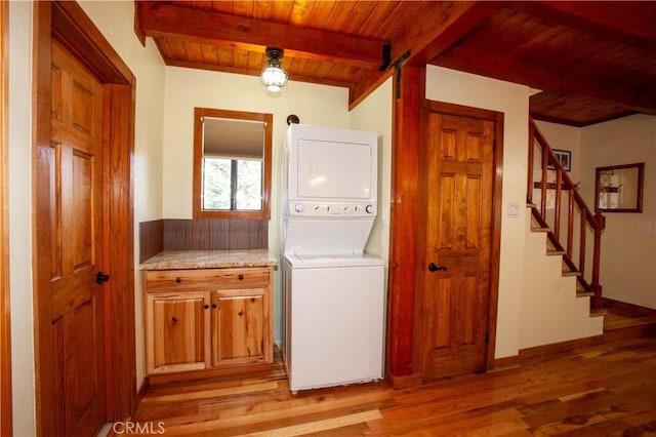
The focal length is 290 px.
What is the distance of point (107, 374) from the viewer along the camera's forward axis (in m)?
1.67

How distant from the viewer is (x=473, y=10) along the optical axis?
4.77 feet

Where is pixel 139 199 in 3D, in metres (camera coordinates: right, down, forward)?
(-1.24, -0.12, 1.88)

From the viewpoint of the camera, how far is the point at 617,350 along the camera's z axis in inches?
109

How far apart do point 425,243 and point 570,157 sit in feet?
11.3

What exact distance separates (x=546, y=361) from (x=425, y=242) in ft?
5.53

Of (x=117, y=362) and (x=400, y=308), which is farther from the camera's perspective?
(x=400, y=308)

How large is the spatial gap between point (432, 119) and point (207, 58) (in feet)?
6.42

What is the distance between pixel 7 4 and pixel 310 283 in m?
1.77

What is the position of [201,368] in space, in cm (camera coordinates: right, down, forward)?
(-93, 111, 211)

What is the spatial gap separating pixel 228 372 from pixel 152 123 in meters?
1.96

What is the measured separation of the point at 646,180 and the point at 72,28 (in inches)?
211

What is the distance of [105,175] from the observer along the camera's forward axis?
5.29ft

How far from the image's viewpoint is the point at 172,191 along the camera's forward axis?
2562 millimetres

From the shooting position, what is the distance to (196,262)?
2100mm

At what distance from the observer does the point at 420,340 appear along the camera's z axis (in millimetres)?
2156

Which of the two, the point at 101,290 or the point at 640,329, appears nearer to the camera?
the point at 101,290

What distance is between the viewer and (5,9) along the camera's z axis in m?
0.76

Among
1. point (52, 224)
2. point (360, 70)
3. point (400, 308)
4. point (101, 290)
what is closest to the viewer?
point (52, 224)

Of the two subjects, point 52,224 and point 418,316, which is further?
point 418,316

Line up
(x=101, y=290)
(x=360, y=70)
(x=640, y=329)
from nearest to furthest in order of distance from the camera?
1. (x=101, y=290)
2. (x=360, y=70)
3. (x=640, y=329)

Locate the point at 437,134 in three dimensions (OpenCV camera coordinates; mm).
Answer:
(821, -628, 2154)

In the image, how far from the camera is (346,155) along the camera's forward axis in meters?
2.19
